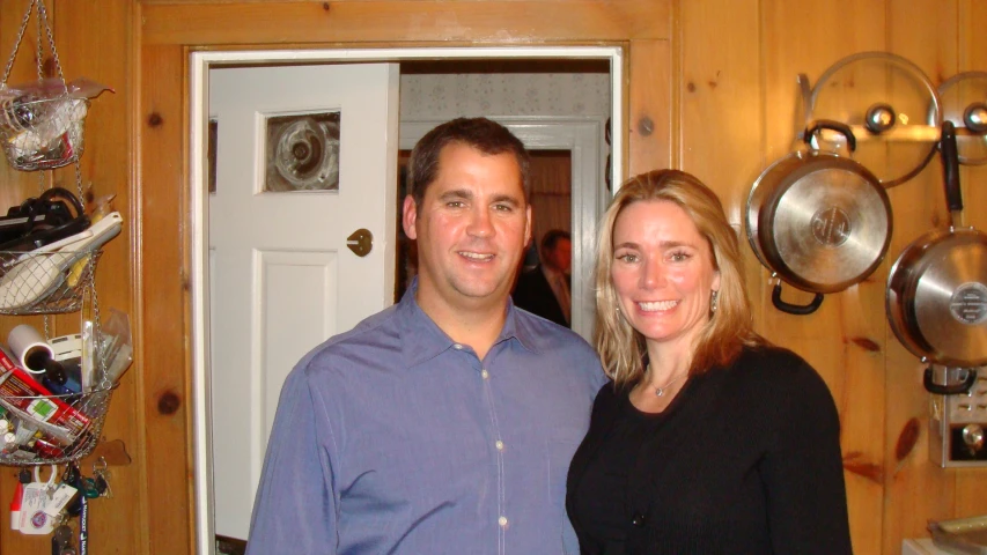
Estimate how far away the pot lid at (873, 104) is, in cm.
149.7
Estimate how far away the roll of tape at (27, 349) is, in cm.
141.9
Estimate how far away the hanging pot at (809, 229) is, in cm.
142.9
